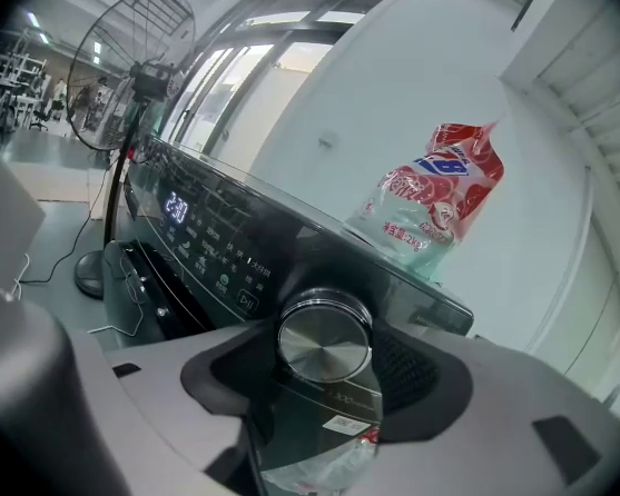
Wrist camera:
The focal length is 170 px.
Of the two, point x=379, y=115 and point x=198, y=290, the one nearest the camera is point x=198, y=290.
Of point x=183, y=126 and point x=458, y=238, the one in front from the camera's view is point x=458, y=238.
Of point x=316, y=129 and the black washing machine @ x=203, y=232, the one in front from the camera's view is the black washing machine @ x=203, y=232.
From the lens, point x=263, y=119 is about 135.4 centimeters away.
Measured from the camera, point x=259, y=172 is 101.2 centimeters away.
